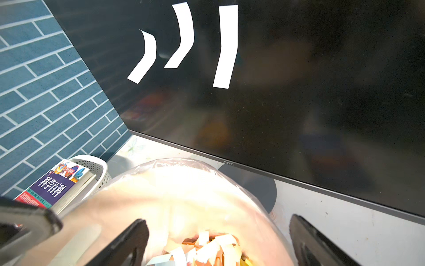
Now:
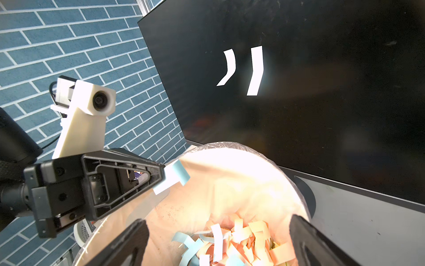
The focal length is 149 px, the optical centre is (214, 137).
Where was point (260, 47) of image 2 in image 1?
[235, 7]
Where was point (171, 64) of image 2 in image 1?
[81, 15]
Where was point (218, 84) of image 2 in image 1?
[168, 60]
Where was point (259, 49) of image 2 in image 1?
[233, 11]
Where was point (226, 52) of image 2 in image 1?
[176, 8]
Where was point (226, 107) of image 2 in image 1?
[181, 95]
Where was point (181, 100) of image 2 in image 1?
[113, 77]
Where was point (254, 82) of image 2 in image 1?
[223, 64]
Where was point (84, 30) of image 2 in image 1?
out of view
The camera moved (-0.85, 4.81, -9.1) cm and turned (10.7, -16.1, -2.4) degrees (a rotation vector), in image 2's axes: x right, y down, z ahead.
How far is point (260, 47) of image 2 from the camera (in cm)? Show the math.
Match in image 1: (235, 7)
Lens distortion: small, but non-square pixels can throw off triangulation
Depth by eye ≈ 24.5 cm
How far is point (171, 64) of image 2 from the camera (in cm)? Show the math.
Match in image 1: (81, 15)
Lens distortion: small, but non-square pixels can throw off triangulation
Depth by eye ≈ 39.6 cm
